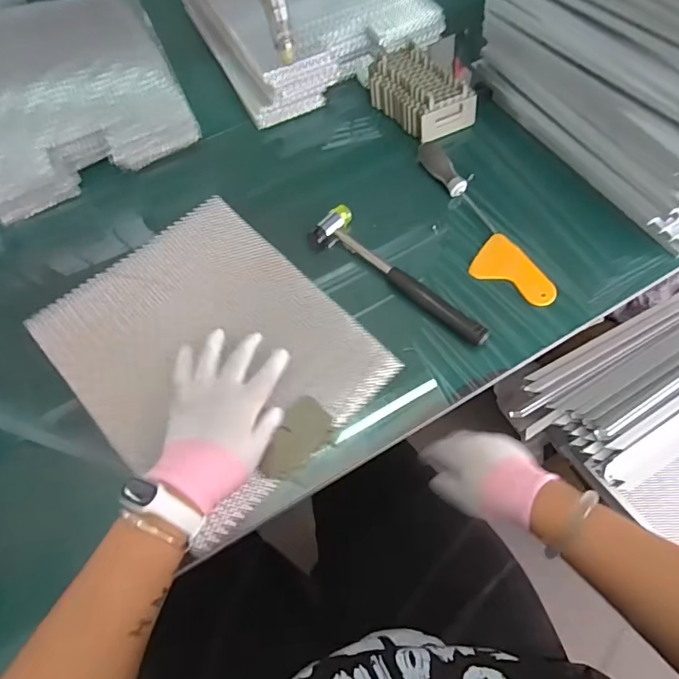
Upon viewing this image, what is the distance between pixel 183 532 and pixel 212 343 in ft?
0.583

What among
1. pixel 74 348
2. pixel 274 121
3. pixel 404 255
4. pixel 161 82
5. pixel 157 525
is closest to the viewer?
pixel 157 525

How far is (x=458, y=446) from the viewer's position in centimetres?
52.1

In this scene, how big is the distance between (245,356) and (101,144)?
1.127 ft

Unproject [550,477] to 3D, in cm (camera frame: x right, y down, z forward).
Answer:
(21.1, 13.8, 46.4)

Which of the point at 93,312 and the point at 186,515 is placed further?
the point at 93,312

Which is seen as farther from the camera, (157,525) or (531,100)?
(531,100)

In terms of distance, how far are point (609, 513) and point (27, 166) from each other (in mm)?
728

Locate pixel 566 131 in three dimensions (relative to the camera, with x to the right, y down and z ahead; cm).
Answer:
(28.9, -26.4, 59.2)

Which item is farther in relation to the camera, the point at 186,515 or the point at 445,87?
the point at 445,87

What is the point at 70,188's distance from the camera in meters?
0.601

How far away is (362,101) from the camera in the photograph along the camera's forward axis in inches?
28.66

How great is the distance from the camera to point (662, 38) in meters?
0.447

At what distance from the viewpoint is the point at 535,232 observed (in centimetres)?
71.9

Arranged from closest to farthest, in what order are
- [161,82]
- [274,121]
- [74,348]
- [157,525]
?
[157,525] < [74,348] < [161,82] < [274,121]

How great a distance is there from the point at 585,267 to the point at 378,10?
1.543 ft

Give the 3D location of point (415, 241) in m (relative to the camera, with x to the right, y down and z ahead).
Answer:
(0.153, -0.198, 0.935)

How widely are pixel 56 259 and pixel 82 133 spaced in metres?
0.592

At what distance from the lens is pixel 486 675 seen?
0.867 ft

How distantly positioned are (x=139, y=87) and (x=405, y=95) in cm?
34.2

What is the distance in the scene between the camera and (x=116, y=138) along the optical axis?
1.834 ft

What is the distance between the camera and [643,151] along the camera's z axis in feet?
1.664

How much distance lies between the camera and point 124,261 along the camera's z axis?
22.06 inches
